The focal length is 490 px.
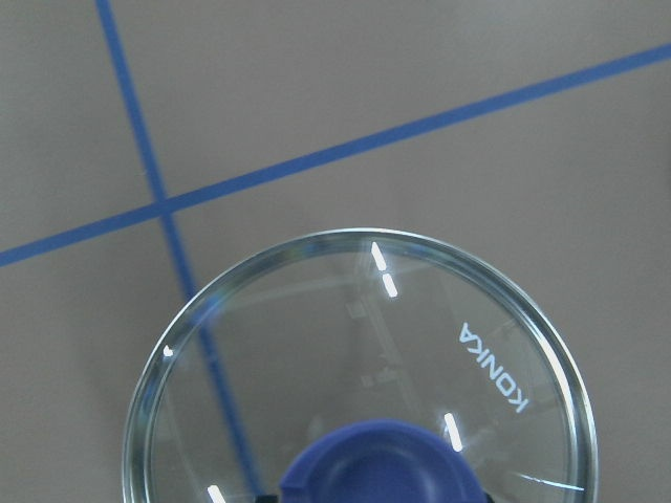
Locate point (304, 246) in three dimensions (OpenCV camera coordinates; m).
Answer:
(-0.014, -0.003, 0.216)

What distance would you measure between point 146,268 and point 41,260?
0.08 metres

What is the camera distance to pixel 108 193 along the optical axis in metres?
0.34

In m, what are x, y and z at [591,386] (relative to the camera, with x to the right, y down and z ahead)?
(0.170, 0.088, 0.323)

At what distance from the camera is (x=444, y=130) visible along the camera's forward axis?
0.33 metres

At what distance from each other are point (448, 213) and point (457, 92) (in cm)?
8.3

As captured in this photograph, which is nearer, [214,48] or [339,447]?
[339,447]

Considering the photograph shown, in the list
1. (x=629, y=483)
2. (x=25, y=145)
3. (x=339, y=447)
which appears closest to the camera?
(x=339, y=447)

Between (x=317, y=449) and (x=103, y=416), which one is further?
(x=103, y=416)

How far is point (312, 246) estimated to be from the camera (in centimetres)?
21.8

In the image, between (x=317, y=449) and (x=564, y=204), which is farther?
(x=564, y=204)

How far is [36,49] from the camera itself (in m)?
0.34

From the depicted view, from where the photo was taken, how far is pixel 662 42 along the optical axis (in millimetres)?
322

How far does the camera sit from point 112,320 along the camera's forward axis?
0.34 m

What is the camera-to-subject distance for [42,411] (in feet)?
1.12

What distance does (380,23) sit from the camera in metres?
0.34

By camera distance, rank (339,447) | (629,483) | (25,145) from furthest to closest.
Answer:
(25,145)
(629,483)
(339,447)

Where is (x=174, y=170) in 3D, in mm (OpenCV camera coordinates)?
(-111, -58, 337)

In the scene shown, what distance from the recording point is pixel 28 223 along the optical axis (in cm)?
34.2

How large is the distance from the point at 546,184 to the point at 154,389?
0.27 meters

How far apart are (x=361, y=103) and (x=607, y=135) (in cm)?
16.6

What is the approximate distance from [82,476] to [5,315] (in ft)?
0.41

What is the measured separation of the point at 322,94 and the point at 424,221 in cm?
11.1
